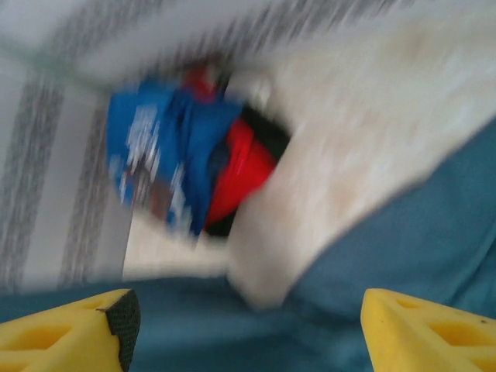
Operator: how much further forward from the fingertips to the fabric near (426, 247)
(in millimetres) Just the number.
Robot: 173
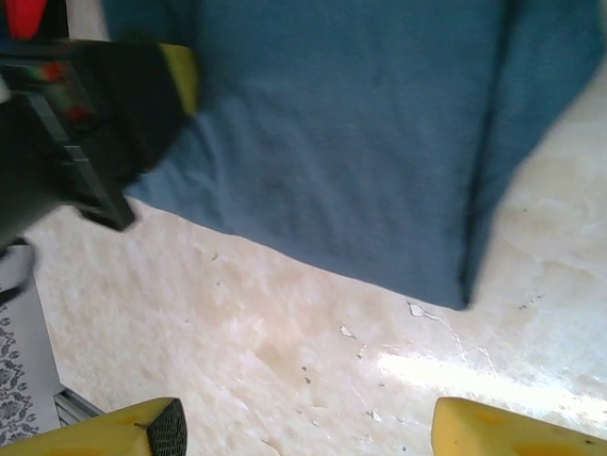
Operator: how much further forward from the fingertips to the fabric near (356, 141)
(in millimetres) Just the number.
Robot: 130
